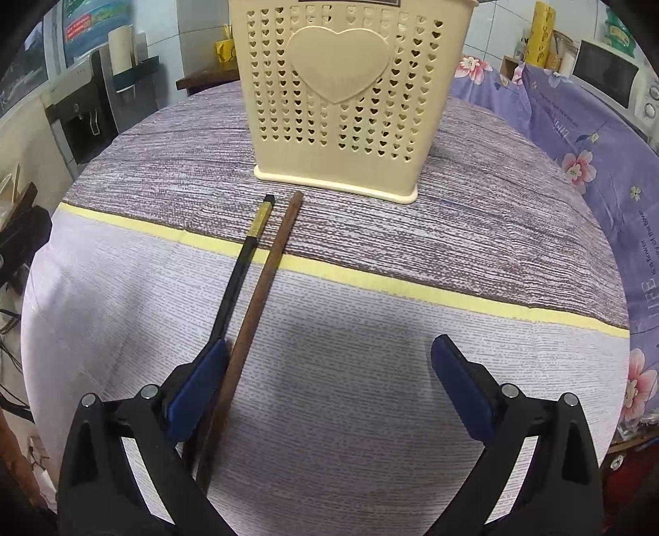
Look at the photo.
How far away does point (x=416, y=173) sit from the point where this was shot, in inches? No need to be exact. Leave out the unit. 6
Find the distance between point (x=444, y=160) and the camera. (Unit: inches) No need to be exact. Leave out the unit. 9
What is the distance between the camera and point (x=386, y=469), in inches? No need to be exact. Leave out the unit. 3
